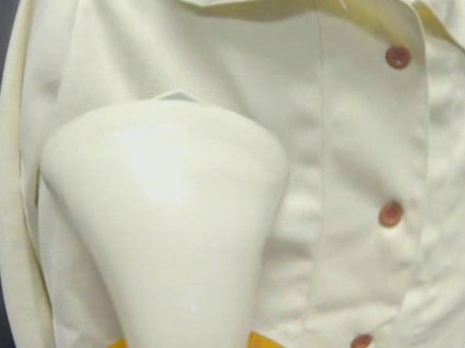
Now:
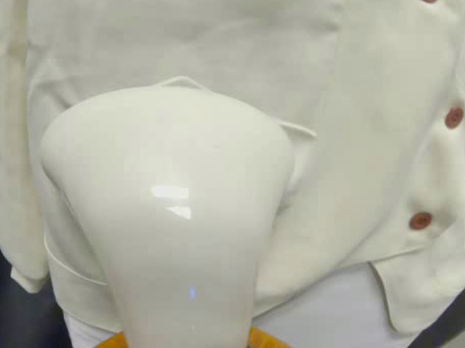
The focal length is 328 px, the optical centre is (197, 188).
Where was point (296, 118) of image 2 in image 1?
out of view
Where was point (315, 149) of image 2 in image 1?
out of view
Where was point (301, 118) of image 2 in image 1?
out of view
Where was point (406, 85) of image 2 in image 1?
out of view
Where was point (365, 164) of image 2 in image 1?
out of view
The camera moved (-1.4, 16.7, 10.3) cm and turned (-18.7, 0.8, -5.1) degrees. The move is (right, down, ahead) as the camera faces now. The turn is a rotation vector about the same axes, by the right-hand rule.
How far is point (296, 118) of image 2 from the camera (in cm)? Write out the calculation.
In image 1: out of view, so can't triangulate
Depth ≈ 13.7 cm
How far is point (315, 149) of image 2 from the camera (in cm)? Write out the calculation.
In image 1: out of view, so can't triangulate
Depth ≈ 14.4 cm
